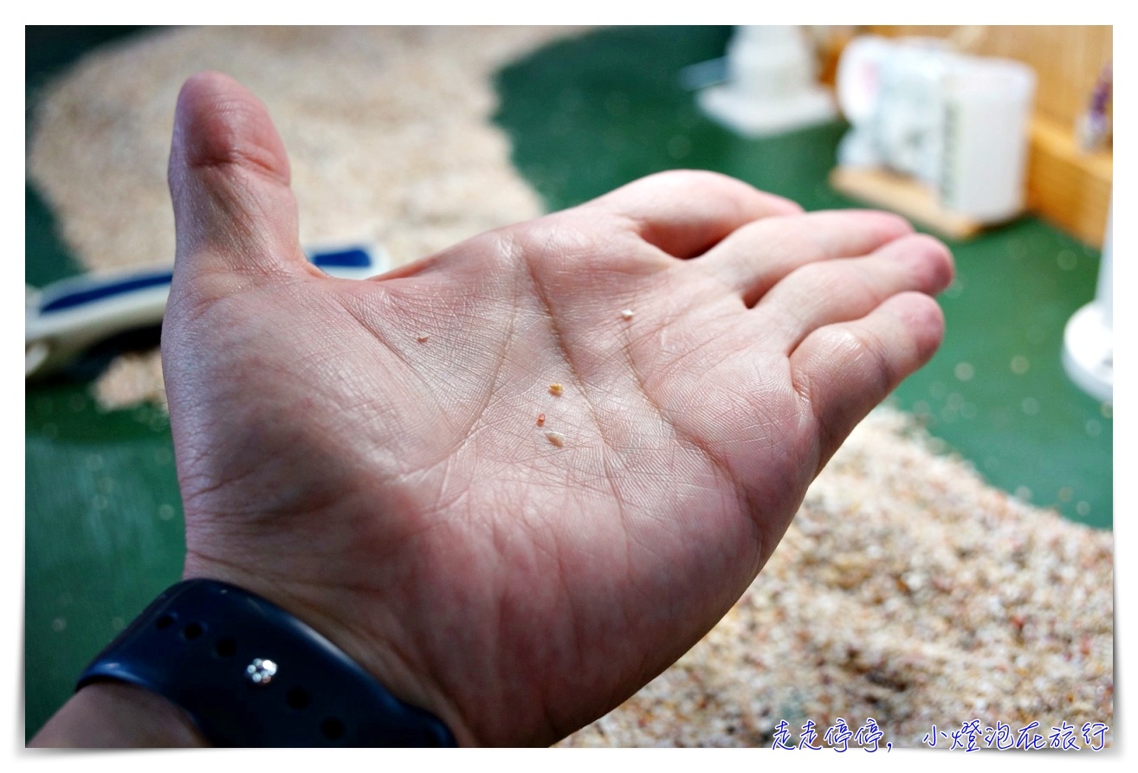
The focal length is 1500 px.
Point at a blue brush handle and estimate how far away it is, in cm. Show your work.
Pixel: (133, 304)
Opposite edges: (24, 331), (379, 249)
Size in pixels = sqrt((379 - 24)^2 + (331 - 249)^2) = 364 px
Actual size ≈ 13.8 cm
Distance from the camera = focal length * actual size / size in pixels = 1500 * 13.8 / 364 = 56.9 cm
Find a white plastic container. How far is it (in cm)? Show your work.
Pixel: (986, 137)
Opposite edges: (981, 221), (989, 58)
Size in pixels = sqrt((989 - 981)^2 + (221 - 58)^2) = 163 px
Actual size ≈ 6.9 cm
Distance from the camera = focal length * actual size / size in pixels = 1500 * 6.9 / 163 = 63.5 cm
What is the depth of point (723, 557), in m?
0.365
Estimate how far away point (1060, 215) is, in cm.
64.6
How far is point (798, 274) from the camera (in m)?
0.423
